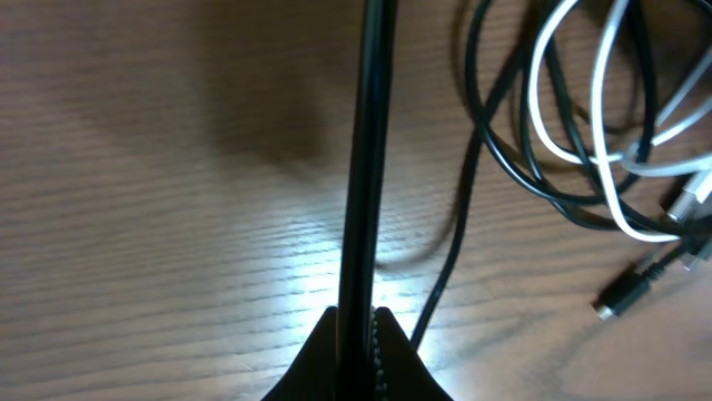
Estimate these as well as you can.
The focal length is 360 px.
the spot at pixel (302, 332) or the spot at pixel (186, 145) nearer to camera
In the comparison between the spot at pixel (302, 332) and the spot at pixel (186, 145), the closer to the camera is the spot at pixel (186, 145).
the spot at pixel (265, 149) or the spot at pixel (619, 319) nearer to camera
In the comparison between the spot at pixel (265, 149) and the spot at pixel (619, 319), the closer to the camera is the spot at pixel (265, 149).
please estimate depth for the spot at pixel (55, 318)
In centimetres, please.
From the viewpoint of this photo, the spot at pixel (55, 318) is 14.3 cm away.
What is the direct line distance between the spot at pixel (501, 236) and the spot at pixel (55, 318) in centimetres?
A string stretched from the spot at pixel (501, 236) to the spot at pixel (55, 318) would measure 18.8 cm.
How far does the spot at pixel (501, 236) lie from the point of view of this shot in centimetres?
The distance between the lens and the spot at pixel (501, 236) is 16.0 cm.
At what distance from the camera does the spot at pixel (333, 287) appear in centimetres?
The spot at pixel (333, 287) sits 15.6 cm from the camera.
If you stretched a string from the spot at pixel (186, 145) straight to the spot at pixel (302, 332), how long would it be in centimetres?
In the real scene, the spot at pixel (186, 145) and the spot at pixel (302, 332) are separated by 9.1 cm, point to point.
